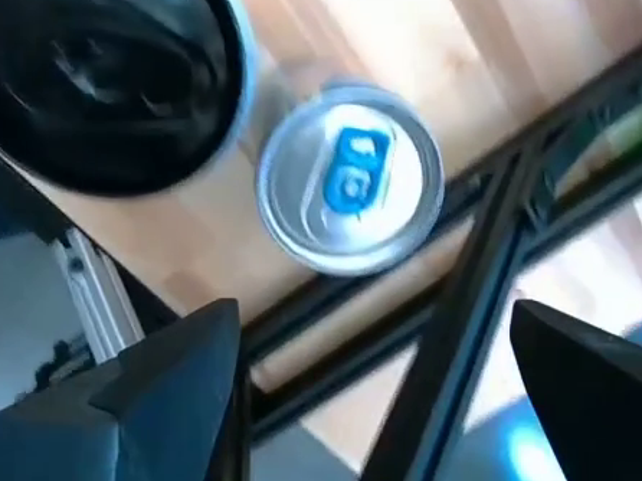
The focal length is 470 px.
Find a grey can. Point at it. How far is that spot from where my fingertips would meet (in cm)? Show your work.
Where the fingertips would meet: at (377, 320), depth ≈ 10.9 cm
Grey can: at (349, 186), depth ≈ 12.8 cm
Ahead = object depth − fingertip depth = 12.8 − 10.9 = 1.9 cm
Right of the fingertips ≈ -0.6 cm
Down from the fingertips ≈ -3.3 cm
Total distance = √(ahead² + right² + down²) = √(1.9² + (-0.6)² + (-3.3)²) = 3.9 cm
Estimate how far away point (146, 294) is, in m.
0.274
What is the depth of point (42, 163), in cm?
23.2
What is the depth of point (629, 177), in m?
0.264
